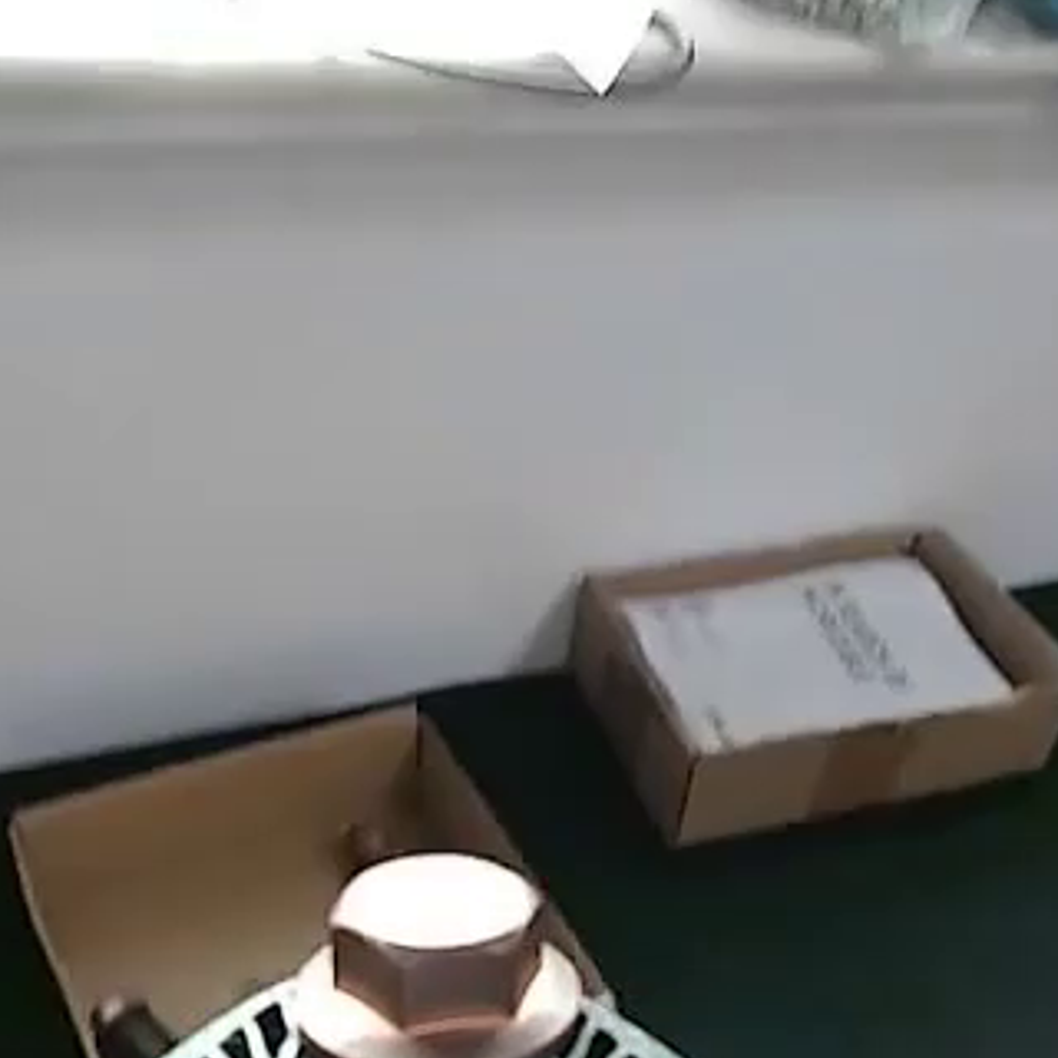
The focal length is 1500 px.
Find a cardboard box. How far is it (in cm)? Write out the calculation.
Location: (821, 772)
Endpoints: (603, 717), (1044, 632)
Span in the image = sqrt((1044 - 603)^2 + (717 - 632)^2) = 449 px
True span ≈ 18.9 cm
Depth = focal length * true span / span in the image = 1500 * 18.9 / 449 = 63.1 cm
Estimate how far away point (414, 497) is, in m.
0.557
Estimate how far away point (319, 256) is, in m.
0.478
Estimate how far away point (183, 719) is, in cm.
58.4
